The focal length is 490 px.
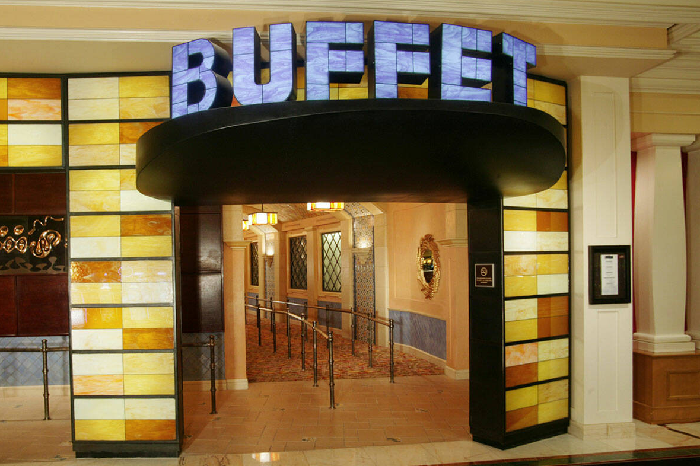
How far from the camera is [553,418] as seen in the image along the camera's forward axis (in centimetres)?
453

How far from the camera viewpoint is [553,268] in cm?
455

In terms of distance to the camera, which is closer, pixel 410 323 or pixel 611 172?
pixel 611 172

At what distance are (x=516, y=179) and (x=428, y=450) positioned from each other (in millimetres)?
2453

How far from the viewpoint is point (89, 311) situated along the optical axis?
419 centimetres

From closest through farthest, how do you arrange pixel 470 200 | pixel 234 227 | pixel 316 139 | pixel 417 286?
pixel 316 139 < pixel 470 200 < pixel 234 227 < pixel 417 286

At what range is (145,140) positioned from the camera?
282cm

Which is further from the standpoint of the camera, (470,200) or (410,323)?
(410,323)

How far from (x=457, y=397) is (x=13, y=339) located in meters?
5.91

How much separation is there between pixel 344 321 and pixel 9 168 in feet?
24.9

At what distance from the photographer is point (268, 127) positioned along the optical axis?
238 centimetres

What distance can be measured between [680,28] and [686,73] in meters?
1.06

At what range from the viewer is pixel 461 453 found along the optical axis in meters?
4.18

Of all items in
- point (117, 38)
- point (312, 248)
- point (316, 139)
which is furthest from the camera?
point (312, 248)

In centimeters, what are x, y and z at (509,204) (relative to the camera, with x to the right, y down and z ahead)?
(142, -26, 432)

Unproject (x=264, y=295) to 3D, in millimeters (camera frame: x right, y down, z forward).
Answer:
(-2689, 1965, 15237)

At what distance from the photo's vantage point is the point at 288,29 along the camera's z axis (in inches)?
121

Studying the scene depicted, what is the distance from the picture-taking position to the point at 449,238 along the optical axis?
6892 millimetres

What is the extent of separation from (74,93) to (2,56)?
1.80ft

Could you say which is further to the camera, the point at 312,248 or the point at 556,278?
the point at 312,248

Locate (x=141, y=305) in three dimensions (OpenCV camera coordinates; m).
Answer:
(-1.79, 0.63, 4.17)

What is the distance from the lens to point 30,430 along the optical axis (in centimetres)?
490

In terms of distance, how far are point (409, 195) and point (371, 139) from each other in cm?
191
